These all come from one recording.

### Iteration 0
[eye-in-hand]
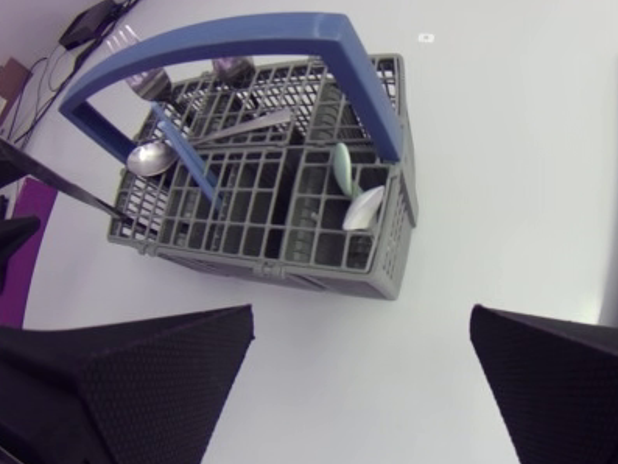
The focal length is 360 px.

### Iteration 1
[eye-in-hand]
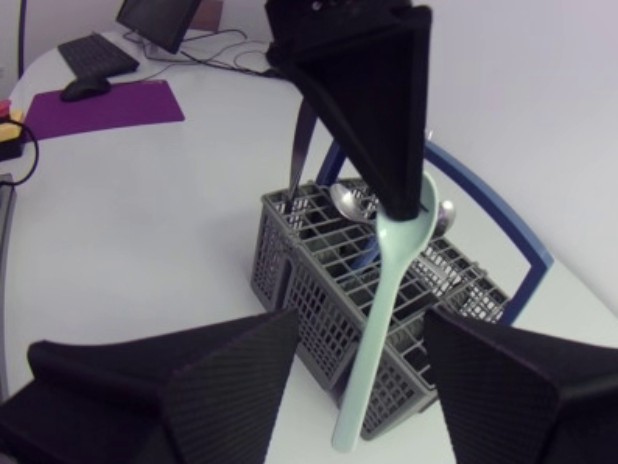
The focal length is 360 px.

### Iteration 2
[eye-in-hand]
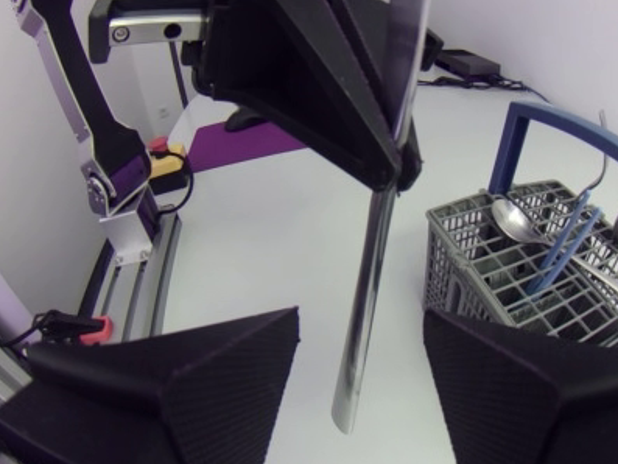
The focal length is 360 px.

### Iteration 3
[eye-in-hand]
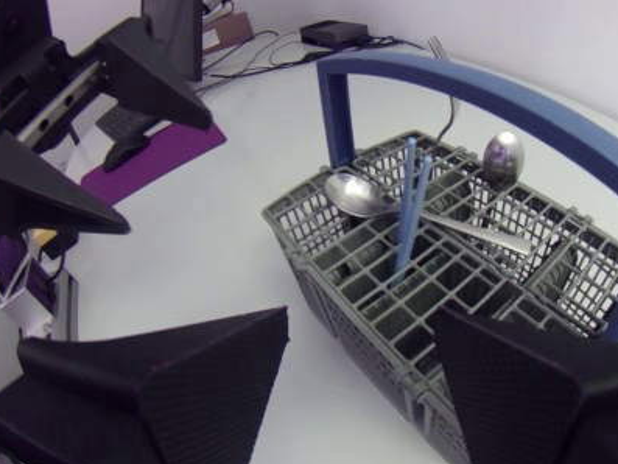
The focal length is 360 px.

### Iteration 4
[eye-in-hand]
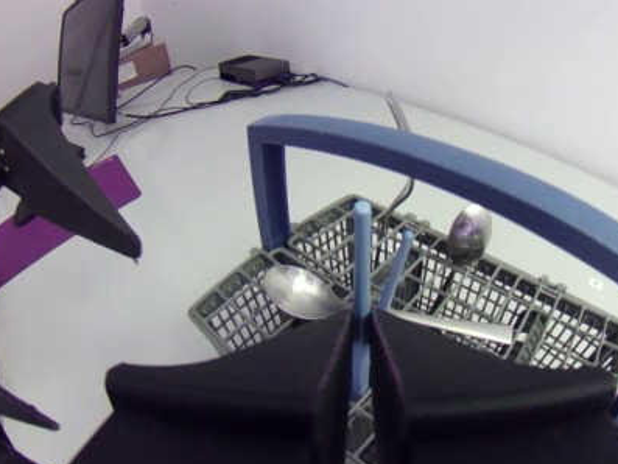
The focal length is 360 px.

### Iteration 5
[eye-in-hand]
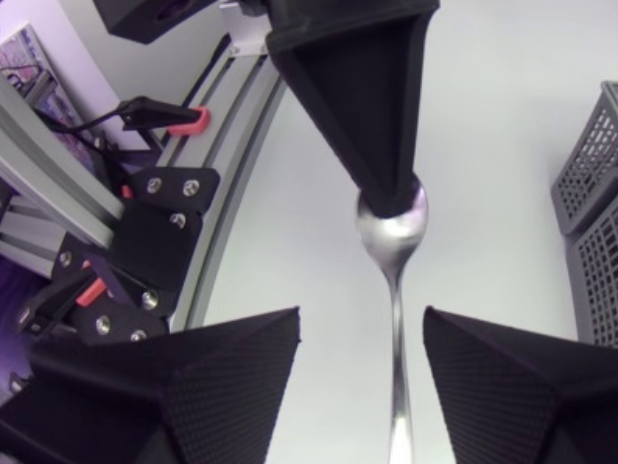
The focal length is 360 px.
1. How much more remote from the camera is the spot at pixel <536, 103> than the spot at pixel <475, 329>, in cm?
Approximately 20.5 cm.
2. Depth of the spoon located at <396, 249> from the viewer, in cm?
Around 13.5 cm.
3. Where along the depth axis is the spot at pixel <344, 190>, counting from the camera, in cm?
28.8 cm from the camera.
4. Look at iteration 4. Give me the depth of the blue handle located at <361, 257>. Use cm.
It's 9.7 cm away.
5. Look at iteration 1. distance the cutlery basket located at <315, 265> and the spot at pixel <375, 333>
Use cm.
Approximately 13.3 cm.
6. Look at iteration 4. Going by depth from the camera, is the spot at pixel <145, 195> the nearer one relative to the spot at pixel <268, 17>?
Yes
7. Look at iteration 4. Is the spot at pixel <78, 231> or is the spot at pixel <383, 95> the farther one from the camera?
It's the spot at pixel <383, 95>.
